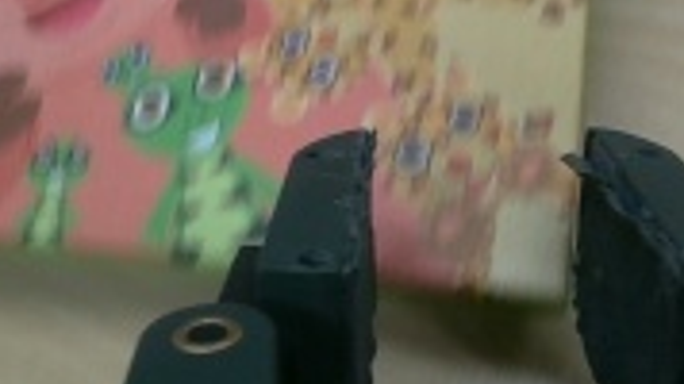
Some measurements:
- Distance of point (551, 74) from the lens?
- 11.9 centimeters
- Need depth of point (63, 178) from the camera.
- 13.0 centimeters
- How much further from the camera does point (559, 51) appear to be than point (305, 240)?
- 4.5 centimeters
